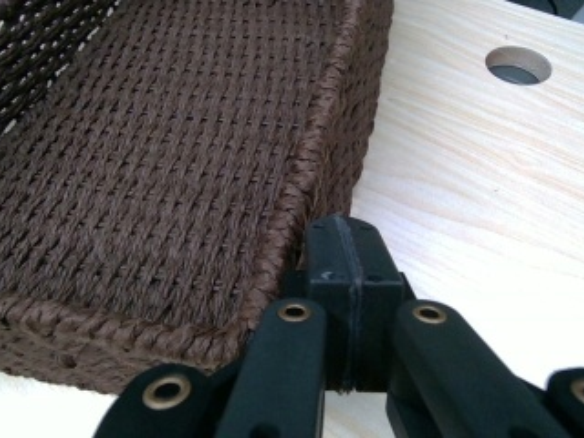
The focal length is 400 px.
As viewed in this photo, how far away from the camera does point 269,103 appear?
29.2 centimetres

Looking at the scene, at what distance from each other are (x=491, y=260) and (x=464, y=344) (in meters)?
0.179

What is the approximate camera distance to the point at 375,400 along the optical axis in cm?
18.6

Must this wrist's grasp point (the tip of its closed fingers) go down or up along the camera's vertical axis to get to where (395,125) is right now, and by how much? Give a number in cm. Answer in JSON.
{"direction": "up", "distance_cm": 7.4}

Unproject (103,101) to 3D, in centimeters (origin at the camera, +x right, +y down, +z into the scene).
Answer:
(-14.5, -9.0, 30.6)

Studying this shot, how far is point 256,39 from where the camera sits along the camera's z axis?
0.337 metres

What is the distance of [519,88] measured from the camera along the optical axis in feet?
0.980

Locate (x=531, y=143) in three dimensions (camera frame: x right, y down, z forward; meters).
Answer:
(0.165, -0.052, 0.267)

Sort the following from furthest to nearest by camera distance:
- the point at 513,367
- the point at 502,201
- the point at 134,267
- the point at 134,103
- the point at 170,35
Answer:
the point at 170,35
the point at 134,103
the point at 502,201
the point at 134,267
the point at 513,367

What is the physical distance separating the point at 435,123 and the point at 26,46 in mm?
307

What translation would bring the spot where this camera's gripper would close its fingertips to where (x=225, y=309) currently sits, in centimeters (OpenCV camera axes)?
(-4.5, 4.0, 9.1)

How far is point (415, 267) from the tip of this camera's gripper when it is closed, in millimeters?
127

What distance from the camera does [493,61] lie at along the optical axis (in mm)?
333

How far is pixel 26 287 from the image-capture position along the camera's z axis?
0.719 feet

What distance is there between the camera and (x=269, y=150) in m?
0.263

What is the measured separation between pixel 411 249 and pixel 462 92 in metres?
0.148

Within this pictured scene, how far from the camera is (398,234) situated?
0.235m

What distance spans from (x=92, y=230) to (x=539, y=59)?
0.362 m

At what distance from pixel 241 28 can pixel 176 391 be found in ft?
1.140

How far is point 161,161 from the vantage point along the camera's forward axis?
26.5 centimetres

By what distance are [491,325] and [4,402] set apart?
0.248 m

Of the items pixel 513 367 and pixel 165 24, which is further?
pixel 165 24

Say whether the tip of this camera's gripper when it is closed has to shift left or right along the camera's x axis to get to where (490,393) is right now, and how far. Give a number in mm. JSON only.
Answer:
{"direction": "right", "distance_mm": 16}

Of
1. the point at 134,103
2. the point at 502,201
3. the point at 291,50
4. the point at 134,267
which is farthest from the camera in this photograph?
the point at 291,50

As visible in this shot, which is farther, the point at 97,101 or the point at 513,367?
the point at 97,101

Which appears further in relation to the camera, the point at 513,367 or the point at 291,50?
the point at 291,50

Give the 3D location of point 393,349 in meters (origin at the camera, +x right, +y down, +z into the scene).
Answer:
(0.019, 0.025, 0.074)
